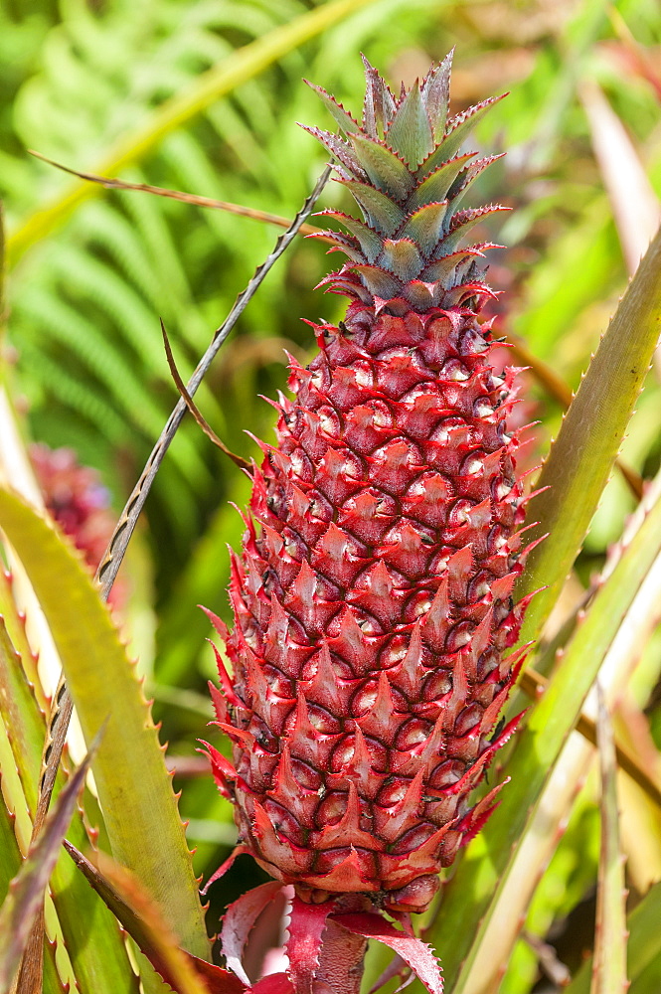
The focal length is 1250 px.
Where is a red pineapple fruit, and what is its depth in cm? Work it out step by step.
Location: (378, 540)
Edge pixels: (348, 892), (449, 57)
Span in pixels = sqrt((449 - 348)^2 + (892 - 57)^2) = 841 px
Actual span ≈ 24.3 cm
Depth = focal length * actual span / span in pixels = 1250 * 24.3 / 841 = 36.1 cm
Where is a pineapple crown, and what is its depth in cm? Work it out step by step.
Location: (407, 197)
Edge pixels: (363, 56), (416, 310)
Span in pixels = sqrt((416 - 363)^2 + (310 - 56)^2) = 259 px
Actual span ≈ 7.8 cm
Depth = focal length * actual span / span in pixels = 1250 * 7.8 / 259 = 37.6 cm
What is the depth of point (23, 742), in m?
0.379
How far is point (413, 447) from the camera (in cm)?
35.7
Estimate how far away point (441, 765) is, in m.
0.363
